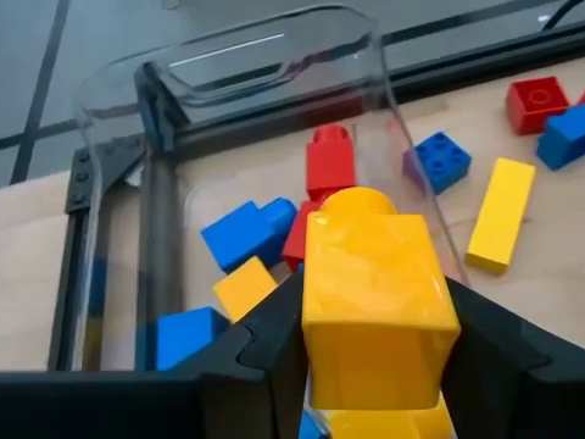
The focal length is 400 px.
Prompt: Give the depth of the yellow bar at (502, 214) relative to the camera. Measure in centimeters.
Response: Roughly 23.4cm.

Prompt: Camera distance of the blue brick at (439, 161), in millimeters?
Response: Roughly 254mm.

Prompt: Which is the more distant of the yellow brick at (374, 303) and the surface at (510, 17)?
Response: The surface at (510, 17).

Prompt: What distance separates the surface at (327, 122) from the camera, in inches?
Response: Roughly 12.5in.

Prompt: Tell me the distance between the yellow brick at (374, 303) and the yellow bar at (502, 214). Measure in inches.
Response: Roughly 7.6in.

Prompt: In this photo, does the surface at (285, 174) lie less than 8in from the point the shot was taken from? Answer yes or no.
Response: No.

